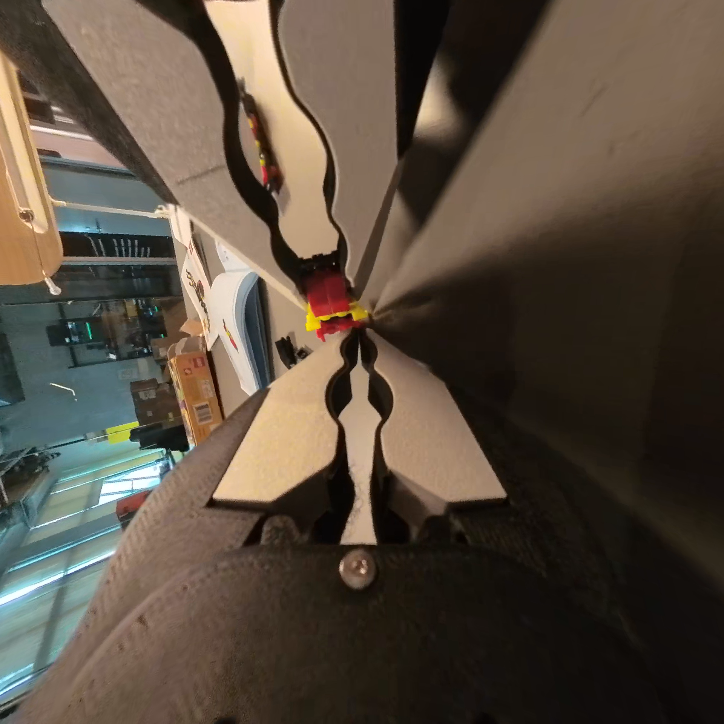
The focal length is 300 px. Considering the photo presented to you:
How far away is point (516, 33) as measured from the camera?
81mm

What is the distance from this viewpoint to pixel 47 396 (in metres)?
4.776

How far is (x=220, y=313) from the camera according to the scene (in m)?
0.292

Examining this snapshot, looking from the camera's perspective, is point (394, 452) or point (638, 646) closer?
point (638, 646)

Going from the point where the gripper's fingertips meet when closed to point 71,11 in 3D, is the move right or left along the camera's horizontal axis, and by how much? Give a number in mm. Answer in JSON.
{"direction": "left", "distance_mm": 55}

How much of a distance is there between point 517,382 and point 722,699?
8.5 centimetres

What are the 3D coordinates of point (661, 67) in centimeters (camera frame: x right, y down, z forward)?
(6.2, -6.1, 6.2)

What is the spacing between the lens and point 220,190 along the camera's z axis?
87mm

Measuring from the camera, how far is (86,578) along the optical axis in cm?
391.7

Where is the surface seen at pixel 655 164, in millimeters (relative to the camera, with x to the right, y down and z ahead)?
(63, -43, 65)

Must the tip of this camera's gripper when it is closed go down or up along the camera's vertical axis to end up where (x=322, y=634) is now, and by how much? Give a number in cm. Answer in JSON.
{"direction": "down", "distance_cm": 5.4}

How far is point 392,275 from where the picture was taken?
0.441ft

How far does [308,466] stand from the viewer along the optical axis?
7.1cm

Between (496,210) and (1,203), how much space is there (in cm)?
54.8

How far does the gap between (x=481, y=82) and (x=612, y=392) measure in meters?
0.097

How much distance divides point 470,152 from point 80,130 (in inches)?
195.78

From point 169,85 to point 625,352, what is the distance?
0.406 ft

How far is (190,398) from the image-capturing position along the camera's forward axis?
46.4cm

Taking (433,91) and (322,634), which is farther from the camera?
(433,91)

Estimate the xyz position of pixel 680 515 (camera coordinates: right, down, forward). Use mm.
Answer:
(76, 36, 72)

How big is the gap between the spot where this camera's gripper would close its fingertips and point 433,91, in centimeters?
9.4

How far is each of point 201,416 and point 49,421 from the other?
652.5cm

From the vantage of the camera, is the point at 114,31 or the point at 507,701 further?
the point at 114,31

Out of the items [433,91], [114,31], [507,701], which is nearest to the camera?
[507,701]

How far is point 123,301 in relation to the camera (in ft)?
14.715

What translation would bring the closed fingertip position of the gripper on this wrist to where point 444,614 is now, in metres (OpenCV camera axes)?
(0.012, 0.053, -0.107)

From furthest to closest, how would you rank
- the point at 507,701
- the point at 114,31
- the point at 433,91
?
the point at 433,91 → the point at 114,31 → the point at 507,701
